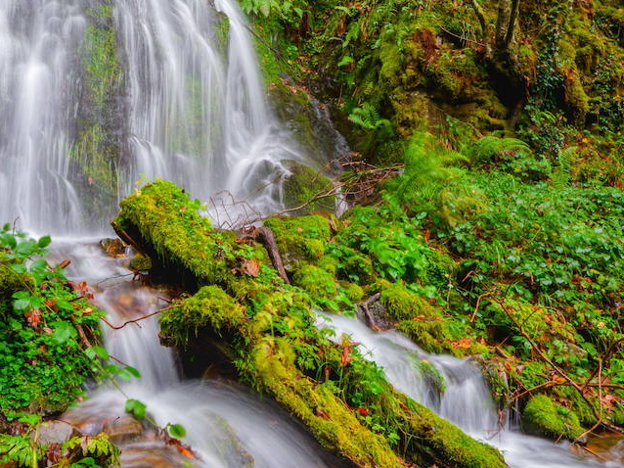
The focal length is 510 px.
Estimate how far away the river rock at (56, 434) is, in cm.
240.2
